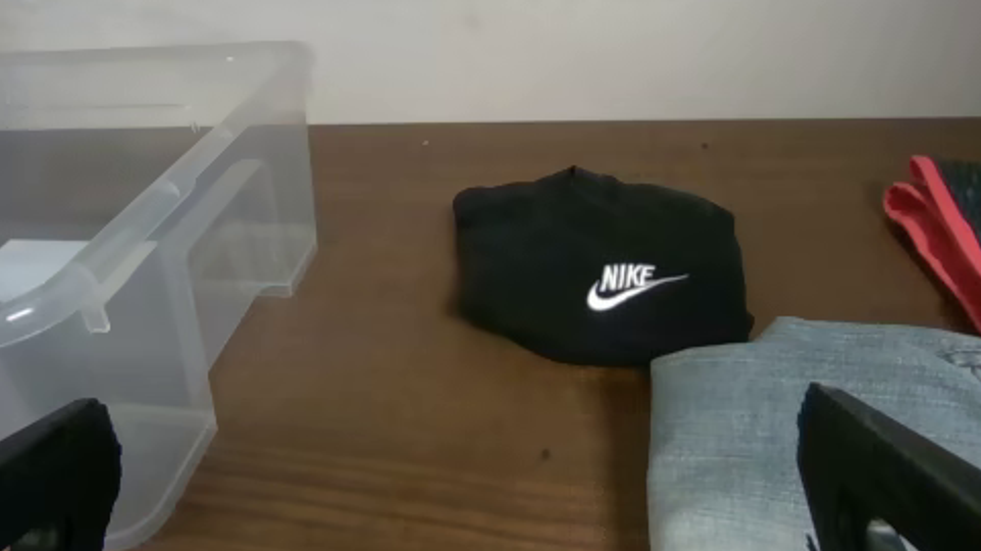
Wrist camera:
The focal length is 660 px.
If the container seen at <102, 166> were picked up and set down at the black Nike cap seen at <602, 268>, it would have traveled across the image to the right.
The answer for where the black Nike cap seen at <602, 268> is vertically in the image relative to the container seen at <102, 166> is down.
